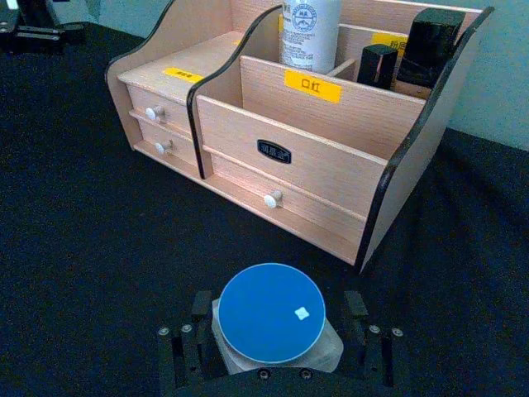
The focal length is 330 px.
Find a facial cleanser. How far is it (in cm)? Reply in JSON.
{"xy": [310, 28], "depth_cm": 23.9}
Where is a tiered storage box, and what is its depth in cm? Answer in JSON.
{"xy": [314, 158], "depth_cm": 21.9}
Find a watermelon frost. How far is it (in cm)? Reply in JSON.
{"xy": [272, 313], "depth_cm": 15.9}
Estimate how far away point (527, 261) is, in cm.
24.0
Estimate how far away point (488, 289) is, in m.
0.225
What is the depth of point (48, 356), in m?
0.204
